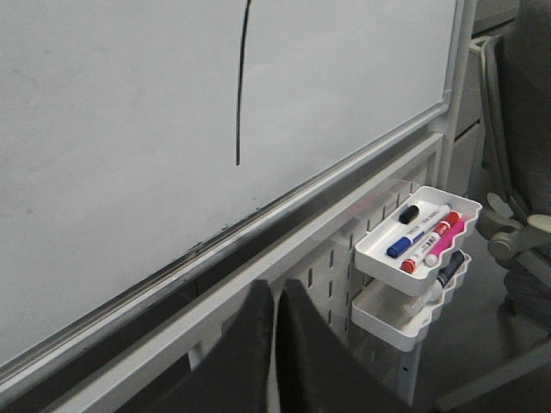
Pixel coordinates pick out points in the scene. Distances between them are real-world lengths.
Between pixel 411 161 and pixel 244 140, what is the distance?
1.034 ft

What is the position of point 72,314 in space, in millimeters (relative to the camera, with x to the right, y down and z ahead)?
(-107, 66, 226)

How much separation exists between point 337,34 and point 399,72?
0.441 feet

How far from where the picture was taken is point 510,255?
0.72m

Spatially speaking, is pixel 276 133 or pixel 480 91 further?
pixel 480 91

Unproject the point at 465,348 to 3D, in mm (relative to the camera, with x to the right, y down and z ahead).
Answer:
(540, 453, 1222)

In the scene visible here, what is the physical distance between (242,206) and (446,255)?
0.30m

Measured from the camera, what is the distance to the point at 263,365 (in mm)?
74

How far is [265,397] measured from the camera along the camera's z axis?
6.6cm

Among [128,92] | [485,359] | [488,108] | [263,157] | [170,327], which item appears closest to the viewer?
[128,92]

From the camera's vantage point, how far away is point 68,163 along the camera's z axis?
20.3 cm

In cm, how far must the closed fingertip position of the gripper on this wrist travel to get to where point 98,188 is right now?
13.9

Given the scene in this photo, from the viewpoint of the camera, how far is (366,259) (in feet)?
1.59

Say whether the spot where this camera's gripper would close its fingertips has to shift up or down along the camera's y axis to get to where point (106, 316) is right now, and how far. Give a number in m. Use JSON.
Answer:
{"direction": "down", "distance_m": 0.038}

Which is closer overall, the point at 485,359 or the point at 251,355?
the point at 251,355

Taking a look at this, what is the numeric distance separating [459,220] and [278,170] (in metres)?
0.33

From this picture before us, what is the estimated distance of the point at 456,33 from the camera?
541mm

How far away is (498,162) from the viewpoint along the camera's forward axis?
760 millimetres

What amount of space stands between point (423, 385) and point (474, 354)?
0.637ft

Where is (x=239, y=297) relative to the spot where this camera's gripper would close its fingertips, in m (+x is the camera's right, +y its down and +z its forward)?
(-0.028, 0.050, 0.211)

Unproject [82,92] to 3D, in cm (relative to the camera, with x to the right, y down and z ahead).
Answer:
(-9.0, -4.5, 19.9)

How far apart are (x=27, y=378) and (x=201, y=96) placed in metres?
0.17

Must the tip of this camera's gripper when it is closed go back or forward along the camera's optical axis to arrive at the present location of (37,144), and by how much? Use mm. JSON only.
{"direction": "forward", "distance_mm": 74}

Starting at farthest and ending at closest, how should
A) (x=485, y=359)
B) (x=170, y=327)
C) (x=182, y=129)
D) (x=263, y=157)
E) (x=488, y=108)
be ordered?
(x=485, y=359) → (x=488, y=108) → (x=263, y=157) → (x=170, y=327) → (x=182, y=129)

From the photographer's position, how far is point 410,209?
1.912 ft

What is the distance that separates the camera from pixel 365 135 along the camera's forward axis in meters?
0.43

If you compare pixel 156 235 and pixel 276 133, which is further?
pixel 276 133
